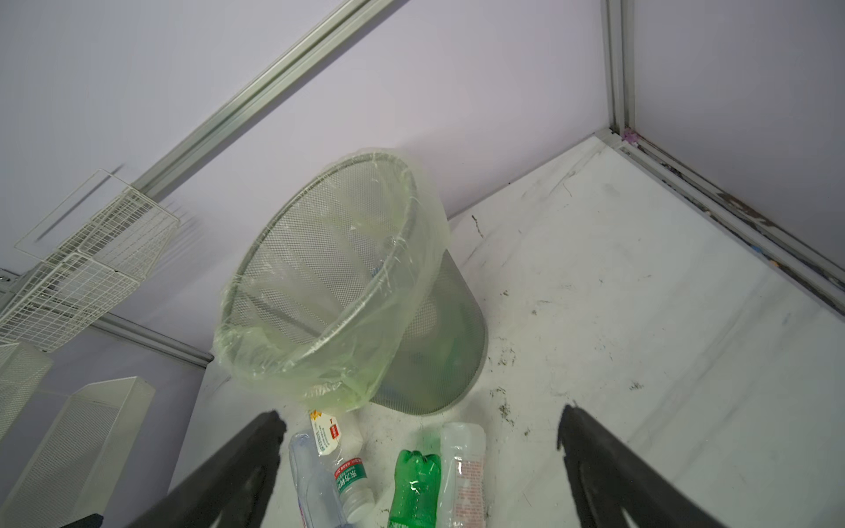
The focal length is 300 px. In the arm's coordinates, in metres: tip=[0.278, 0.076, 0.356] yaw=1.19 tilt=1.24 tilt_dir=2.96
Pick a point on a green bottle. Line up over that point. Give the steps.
Green bottle: at (418, 470)
Where the gripper would land: (586, 506)
Offset right in the picture ≈ -0.173 m
Offset up in the picture ≈ 0.035 m
Picture right, in the arm's axes = (cos(yaw), sin(yaw)) = (cos(1.19), sin(1.19)) = (0.372, 0.928)
Picture up, in the arm's axes = (-sin(yaw), cos(yaw)) = (-0.928, 0.372)
Move = offset right × picture right + offset up × picture up = -0.173 × (0.372, 0.928) + 0.035 × (-0.928, 0.372) = (-0.097, -0.148) m
New position = tip + move = (0.278, 0.076) + (-0.097, -0.148) = (0.181, -0.072) m
Distance to move = √((-0.097)² + (-0.148)²) = 0.177 m
Lined up before the move (within 0.02 m)? 0.177 ≥ 0.02, so no
